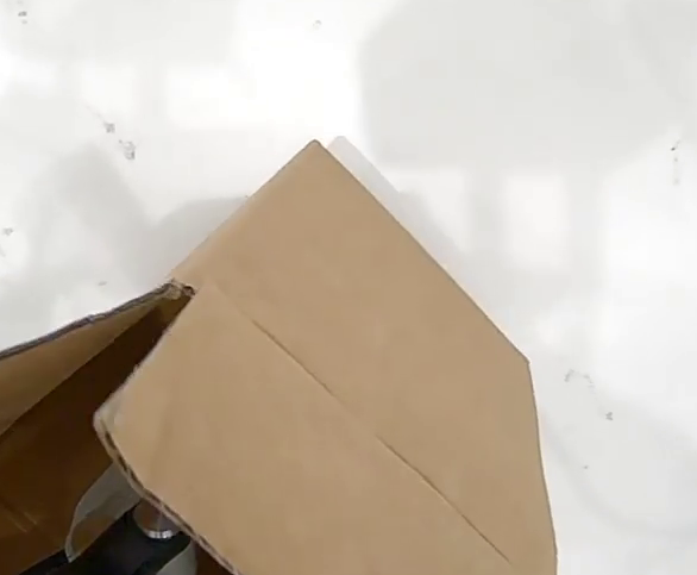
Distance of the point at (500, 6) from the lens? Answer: I'd say 15.3 centimeters.
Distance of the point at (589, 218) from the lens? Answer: I'd say 16.4 centimeters.
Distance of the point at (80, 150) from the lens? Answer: I'd say 17.2 centimeters.
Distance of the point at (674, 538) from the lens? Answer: I'd say 18.3 centimeters.
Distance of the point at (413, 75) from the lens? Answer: I'd say 15.9 centimeters.
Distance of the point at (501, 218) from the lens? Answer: I'd say 16.6 centimeters.
